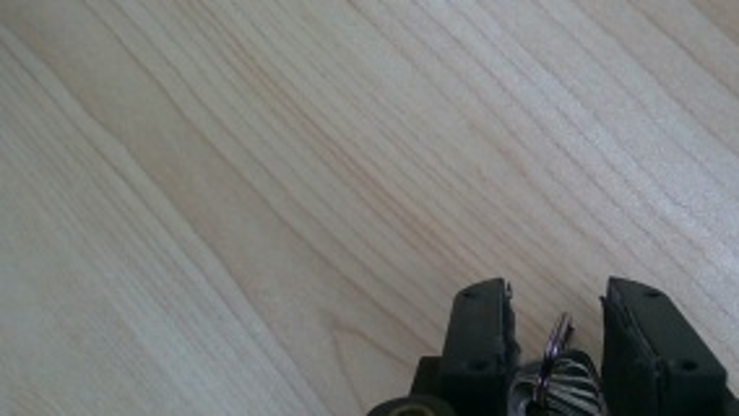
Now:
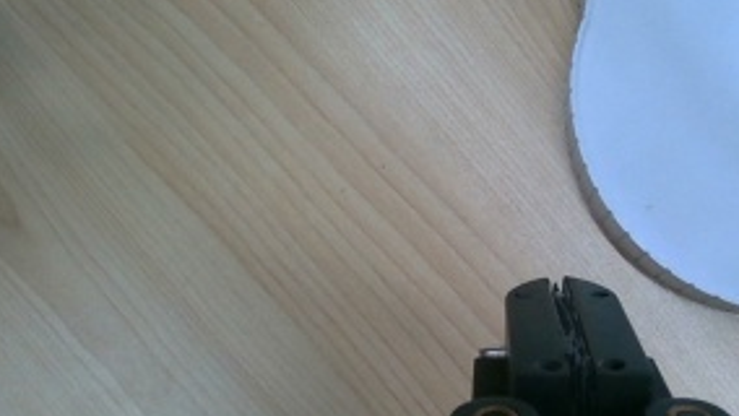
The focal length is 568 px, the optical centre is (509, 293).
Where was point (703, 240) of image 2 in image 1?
out of view
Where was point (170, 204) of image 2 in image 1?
out of view
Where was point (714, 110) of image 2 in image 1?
out of view
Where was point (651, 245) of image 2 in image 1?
out of view
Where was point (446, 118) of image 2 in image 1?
out of view
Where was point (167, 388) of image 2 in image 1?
[210, 169]
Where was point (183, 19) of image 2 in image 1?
out of view
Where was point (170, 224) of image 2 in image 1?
out of view
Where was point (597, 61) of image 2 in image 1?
out of view
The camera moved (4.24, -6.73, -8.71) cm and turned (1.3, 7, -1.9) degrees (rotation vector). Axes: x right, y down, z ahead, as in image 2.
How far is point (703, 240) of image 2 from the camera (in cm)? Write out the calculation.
Same point in image 1: out of view, so can't triangulate
Depth by eye ≈ 20.8 cm
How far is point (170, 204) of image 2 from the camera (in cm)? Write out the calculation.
Same point in image 1: out of view, so can't triangulate
Depth by eye ≈ 22.4 cm
